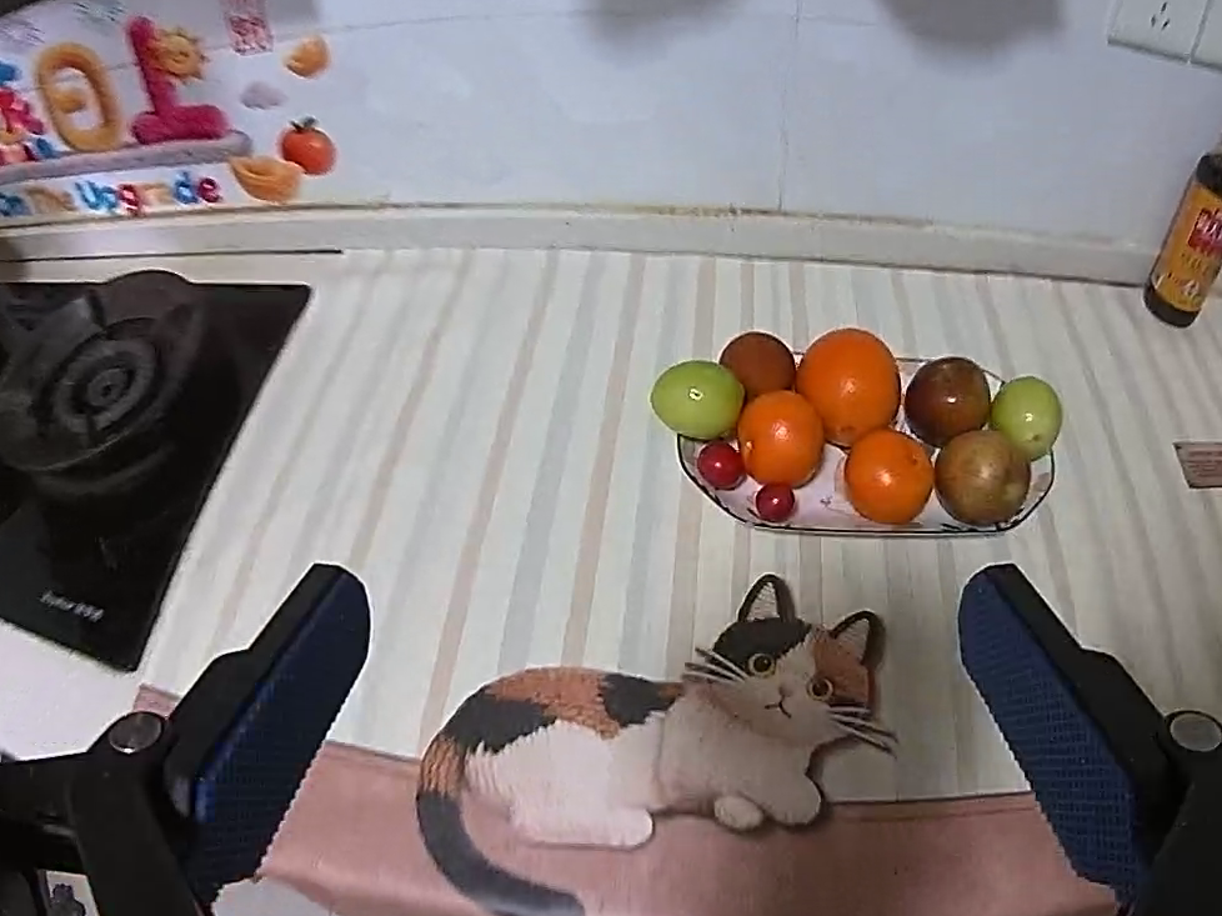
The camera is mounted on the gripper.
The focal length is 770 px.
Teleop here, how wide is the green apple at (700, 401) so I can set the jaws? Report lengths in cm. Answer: 6.2 cm
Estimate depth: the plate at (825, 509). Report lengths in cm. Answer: 51.4 cm
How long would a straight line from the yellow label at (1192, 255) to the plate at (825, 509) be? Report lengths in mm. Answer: 446 mm
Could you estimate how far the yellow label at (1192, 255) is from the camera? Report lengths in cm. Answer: 59.7 cm
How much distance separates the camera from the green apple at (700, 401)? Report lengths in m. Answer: 0.506 m
